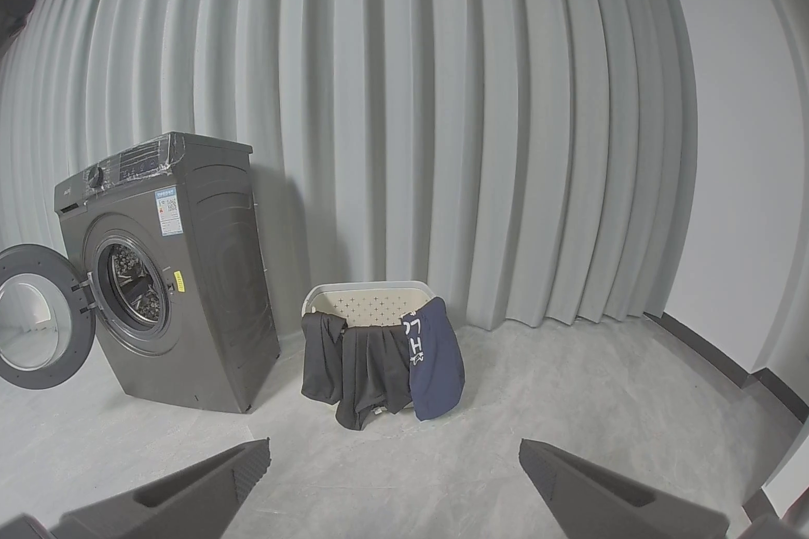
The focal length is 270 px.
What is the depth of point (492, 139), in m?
0.941
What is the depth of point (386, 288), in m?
0.918
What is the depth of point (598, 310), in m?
1.246
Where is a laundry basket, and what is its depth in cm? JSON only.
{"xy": [361, 303], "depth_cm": 92.7}
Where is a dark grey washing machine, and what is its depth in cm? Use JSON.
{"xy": [164, 275], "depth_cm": 58.3}
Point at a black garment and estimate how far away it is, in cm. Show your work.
Location: (374, 353)
Edge pixels: (342, 378), (408, 377)
Apparent size = √((408 − 342)² + (378 − 377)²) = 66 px
Real size ≈ 17.4 cm
Depth = focal length × real size ÷ apparent size = 270 × 17.4 ÷ 66 = 71.2 cm
